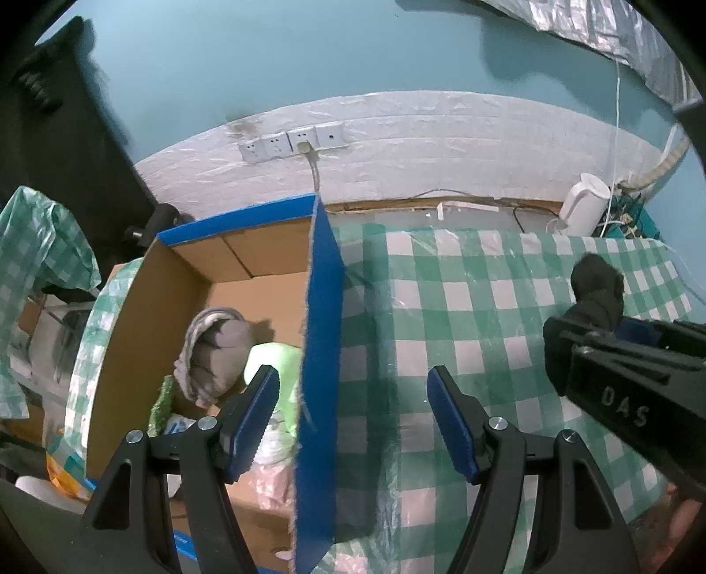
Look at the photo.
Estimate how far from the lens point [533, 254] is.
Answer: 28.9 centimeters.
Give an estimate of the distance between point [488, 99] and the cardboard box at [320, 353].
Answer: 78.8 centimeters.
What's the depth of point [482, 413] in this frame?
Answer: 7.7 centimeters.
